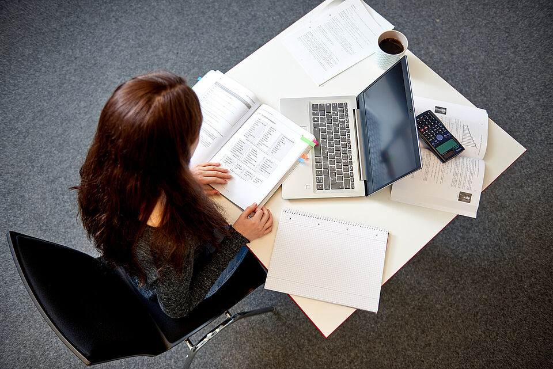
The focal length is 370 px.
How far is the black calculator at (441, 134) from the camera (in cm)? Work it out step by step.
Opposite edges: (417, 115), (454, 157)
Physical span: about 14.8 cm
Span in the image = sqrt((454 - 417)^2 + (157 - 115)^2) = 56 px
Distance from the camera = focal length * physical span / span in the image = 370 * 14.8 / 56 = 97.8 cm
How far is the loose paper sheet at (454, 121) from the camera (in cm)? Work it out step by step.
Opposite edges: (415, 113), (488, 127)
Physical span: about 20.4 cm
Span in the image = sqrt((488 - 415)^2 + (127 - 113)^2) = 74 px
Distance from the camera = focal length * physical span / span in the image = 370 * 20.4 / 74 = 102.0 cm
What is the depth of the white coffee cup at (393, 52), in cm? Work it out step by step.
Opposite edges: (385, 31), (385, 70)
Physical span: about 11.3 cm
Span in the image = 70 - 31 = 39 px
Distance from the camera = focal length * physical span / span in the image = 370 * 11.3 / 39 = 107.2 cm
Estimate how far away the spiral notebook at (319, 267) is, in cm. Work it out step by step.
Opposite edges: (272, 249), (383, 271)
Physical span: about 27.5 cm
Span in the image = sqrt((383 - 272)^2 + (271 - 249)^2) = 113 px
Distance from the camera = focal length * physical span / span in the image = 370 * 27.5 / 113 = 90.0 cm
